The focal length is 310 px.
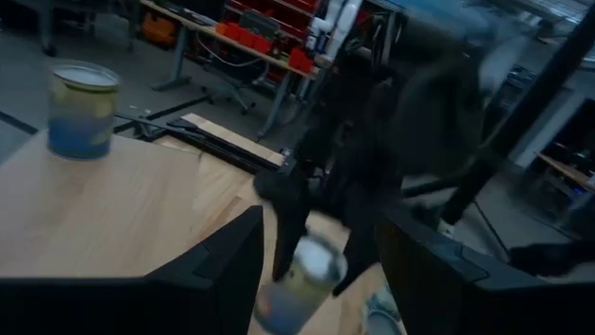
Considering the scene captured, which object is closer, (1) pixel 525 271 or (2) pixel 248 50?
(1) pixel 525 271

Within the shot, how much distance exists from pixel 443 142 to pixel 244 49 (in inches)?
124.18

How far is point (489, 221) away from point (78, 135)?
437.7cm

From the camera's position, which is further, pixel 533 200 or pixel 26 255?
pixel 533 200

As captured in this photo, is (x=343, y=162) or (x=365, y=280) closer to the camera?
(x=343, y=162)

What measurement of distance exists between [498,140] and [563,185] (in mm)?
5431

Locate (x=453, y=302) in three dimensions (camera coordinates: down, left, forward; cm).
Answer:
(2.9, -3.3, 6.4)

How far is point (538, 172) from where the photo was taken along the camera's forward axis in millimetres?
5121

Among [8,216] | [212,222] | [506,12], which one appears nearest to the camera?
[8,216]

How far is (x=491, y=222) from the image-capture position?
3741 mm

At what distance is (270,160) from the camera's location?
0.895 m

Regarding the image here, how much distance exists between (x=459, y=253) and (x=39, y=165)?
41.2 cm

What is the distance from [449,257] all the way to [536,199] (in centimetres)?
617.2

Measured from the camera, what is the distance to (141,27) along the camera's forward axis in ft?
14.450

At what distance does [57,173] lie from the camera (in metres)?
0.329

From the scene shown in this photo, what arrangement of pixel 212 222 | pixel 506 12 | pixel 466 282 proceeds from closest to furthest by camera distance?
pixel 466 282, pixel 212 222, pixel 506 12

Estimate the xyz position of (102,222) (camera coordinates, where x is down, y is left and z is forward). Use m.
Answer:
(0.054, 0.192, 0.297)

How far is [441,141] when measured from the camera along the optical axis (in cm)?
20.3

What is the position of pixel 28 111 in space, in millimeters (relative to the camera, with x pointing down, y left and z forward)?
(-404, 1934, 2181)

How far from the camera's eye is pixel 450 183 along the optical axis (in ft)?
2.353

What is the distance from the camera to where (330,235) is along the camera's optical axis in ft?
2.305

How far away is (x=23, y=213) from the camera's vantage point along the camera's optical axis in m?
0.271

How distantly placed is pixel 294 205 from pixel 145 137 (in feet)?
2.016
